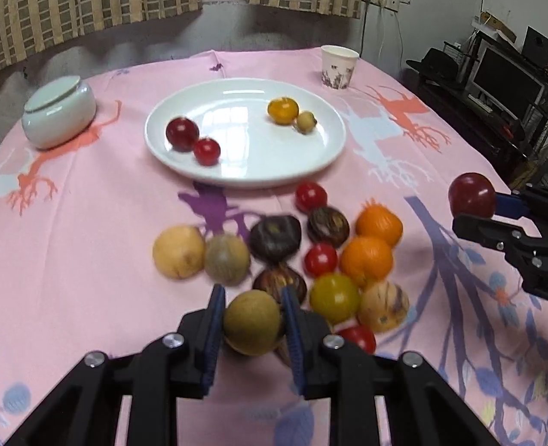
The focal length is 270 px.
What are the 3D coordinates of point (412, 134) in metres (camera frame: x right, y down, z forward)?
(0.235, -0.147, 0.383)

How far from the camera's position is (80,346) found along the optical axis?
0.153m

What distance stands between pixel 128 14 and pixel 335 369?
93.8 cm

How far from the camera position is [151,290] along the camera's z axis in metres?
0.197

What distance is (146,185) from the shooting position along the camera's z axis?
0.850ft

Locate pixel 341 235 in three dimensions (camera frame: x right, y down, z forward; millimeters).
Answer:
(60, 11, 232)

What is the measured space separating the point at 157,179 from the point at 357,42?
120.2cm

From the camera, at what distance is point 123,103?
365mm

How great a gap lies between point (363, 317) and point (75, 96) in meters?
0.467

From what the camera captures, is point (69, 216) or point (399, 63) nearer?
point (69, 216)

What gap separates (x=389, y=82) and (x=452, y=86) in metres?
0.759

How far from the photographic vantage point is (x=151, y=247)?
220mm

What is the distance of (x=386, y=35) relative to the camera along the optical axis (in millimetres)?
984

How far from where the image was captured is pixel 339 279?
18.7cm

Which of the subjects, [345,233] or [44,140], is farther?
[44,140]

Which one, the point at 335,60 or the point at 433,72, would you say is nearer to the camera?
the point at 335,60

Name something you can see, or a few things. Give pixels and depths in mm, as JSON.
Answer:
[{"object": "pink tablecloth", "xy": [80, 251], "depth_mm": 203}, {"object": "small brown fruit", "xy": [252, 322], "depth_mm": 99}, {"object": "white plate", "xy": [246, 134], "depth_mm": 331}]

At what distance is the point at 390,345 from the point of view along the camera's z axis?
0.188 metres
